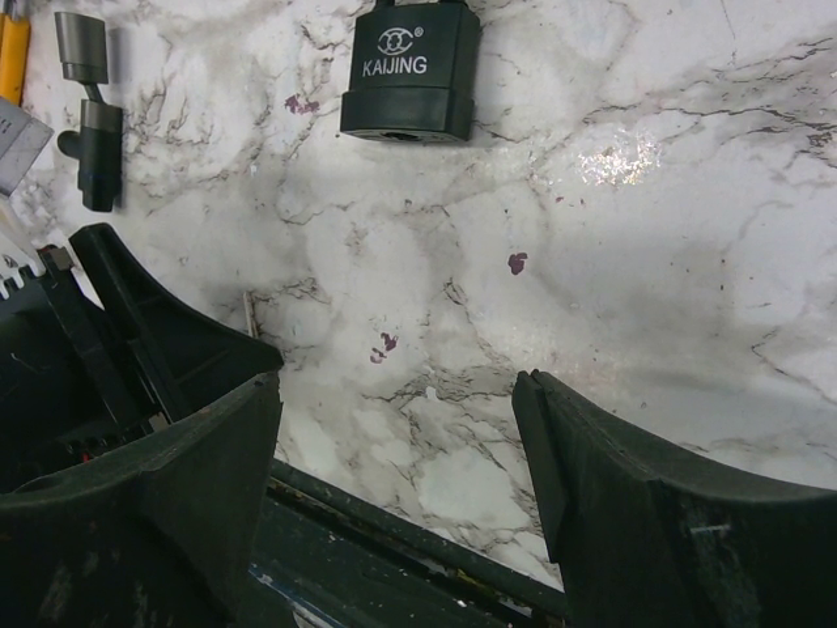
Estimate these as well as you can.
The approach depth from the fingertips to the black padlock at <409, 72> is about 11.9cm.
